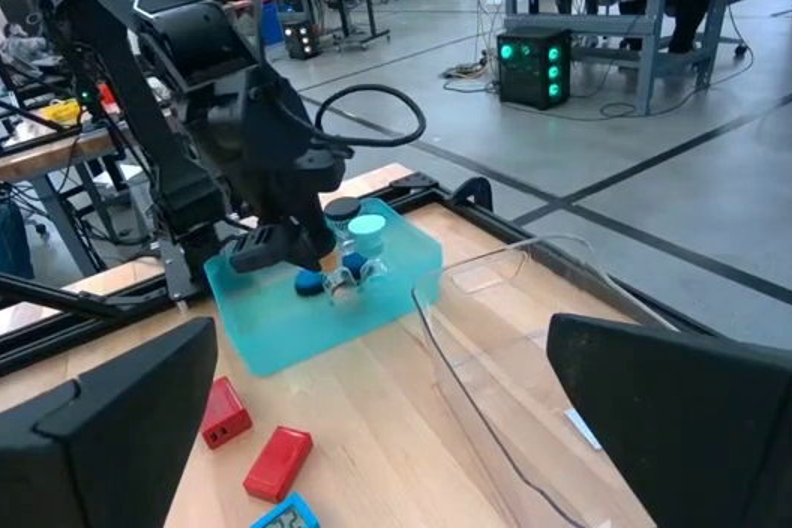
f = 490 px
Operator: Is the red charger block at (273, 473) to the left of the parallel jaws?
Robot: yes
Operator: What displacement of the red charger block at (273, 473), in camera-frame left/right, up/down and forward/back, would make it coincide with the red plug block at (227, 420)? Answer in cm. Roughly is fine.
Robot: 5 cm left, 3 cm up, 5 cm forward
